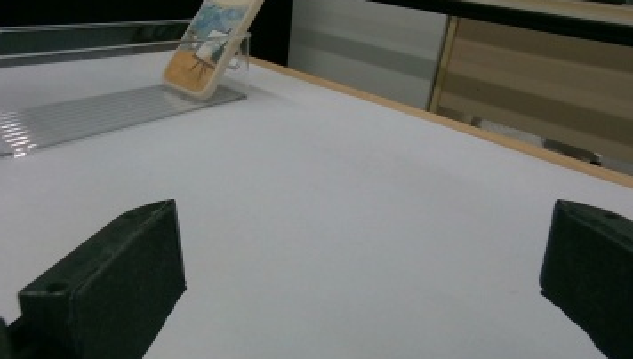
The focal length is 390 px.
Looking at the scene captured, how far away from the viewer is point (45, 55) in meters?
0.298

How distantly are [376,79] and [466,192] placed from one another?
4.486ft

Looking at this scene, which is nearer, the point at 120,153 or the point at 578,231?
the point at 578,231

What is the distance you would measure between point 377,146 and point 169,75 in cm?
25.0

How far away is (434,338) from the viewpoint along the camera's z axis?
7.28 inches

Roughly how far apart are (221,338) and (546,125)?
1436 mm

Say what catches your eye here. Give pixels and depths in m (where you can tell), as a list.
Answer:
- phone case (217, 34): 0.438 m
- long clear plastic tray (57, 111)

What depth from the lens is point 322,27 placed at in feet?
5.505

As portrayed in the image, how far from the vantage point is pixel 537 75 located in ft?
4.161

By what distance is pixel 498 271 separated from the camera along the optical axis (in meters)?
0.232

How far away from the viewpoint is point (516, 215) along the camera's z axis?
0.290 meters

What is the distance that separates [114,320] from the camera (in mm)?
67

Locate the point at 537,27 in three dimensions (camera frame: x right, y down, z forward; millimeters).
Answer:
(550, -378, 950)

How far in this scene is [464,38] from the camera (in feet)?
4.477

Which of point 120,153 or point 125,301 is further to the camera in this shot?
point 120,153

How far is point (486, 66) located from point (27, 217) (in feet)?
4.678

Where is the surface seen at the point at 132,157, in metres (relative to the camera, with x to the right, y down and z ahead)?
(-0.151, -0.018, 0.322)

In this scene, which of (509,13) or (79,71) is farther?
(509,13)
